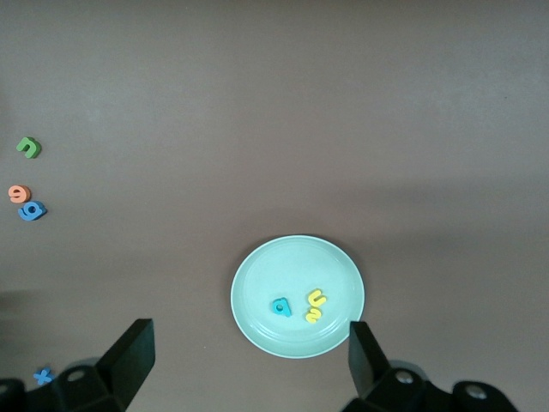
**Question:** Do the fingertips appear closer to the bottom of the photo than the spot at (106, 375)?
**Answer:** No.

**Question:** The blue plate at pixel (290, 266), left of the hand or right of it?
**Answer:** Right.

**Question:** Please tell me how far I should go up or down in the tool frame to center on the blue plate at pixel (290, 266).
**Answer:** 6.8 centimeters down.

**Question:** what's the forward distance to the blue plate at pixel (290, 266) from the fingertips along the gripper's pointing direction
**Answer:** 33.2 centimeters.

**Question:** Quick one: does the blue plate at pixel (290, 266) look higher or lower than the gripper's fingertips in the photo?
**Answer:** Higher.

